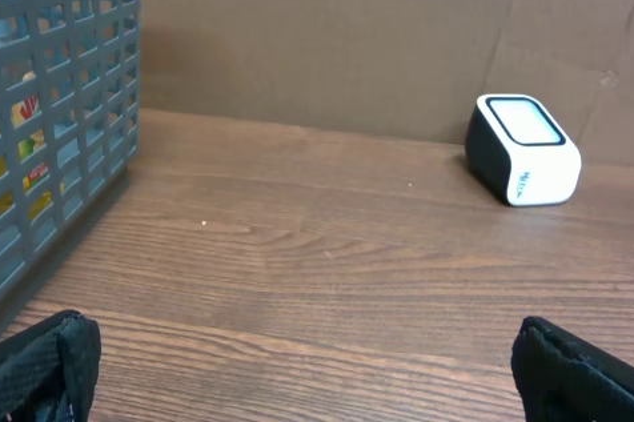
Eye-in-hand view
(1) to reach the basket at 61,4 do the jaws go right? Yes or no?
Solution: No
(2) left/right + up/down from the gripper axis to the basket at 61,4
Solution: Move the gripper 15 centimeters left and 6 centimeters up.
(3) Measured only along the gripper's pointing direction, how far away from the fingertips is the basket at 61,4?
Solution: 21 centimeters along the approach axis.
